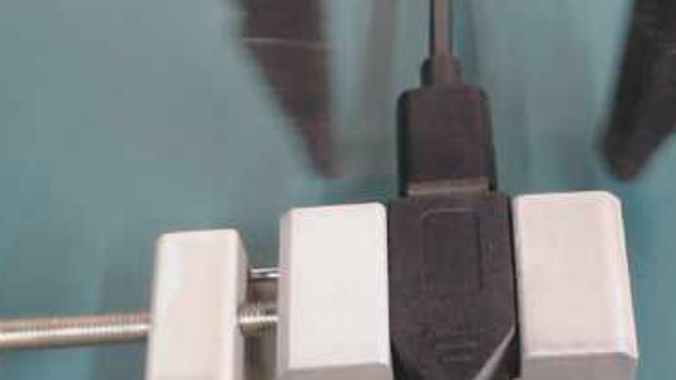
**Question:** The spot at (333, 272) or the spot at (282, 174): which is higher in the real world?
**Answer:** the spot at (333, 272)

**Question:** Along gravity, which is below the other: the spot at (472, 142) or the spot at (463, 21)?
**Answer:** the spot at (463, 21)

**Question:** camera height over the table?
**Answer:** 16.0 cm

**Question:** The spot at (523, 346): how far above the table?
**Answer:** 2.2 cm

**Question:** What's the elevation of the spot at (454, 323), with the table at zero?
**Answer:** 2.3 cm

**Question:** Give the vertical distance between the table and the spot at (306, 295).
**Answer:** 2.3 cm

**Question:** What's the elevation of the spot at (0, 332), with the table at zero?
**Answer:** 1.8 cm

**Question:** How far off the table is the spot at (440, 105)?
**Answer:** 2.0 cm

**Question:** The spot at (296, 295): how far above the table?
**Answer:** 2.3 cm

